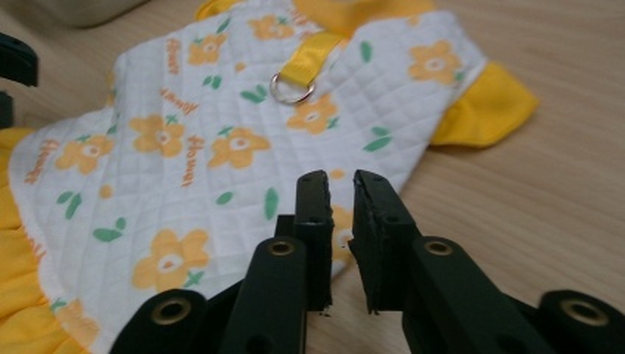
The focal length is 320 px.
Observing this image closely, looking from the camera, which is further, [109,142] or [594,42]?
[594,42]

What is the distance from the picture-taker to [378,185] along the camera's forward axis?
3.59 inches

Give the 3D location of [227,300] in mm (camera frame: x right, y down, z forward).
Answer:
(-17, 25, 65)

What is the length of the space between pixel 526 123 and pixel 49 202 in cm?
24.2

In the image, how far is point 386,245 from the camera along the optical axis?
0.073m

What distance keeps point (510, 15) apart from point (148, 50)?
0.246m

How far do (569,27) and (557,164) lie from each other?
0.401ft

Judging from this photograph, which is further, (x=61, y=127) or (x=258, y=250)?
(x=61, y=127)

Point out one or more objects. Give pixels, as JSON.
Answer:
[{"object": "metal ring", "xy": [292, 87]}]

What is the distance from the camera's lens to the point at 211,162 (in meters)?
0.156

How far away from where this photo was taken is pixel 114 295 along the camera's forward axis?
123 millimetres

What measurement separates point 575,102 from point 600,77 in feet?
0.092

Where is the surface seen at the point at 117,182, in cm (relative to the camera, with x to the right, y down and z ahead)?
(-9.4, 0.3, 15.5)

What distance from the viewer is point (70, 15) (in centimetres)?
26.9

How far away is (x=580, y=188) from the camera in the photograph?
13.9 cm

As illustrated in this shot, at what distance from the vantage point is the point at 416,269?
0.067m

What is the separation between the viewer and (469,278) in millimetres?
60

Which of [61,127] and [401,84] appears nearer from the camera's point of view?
[401,84]
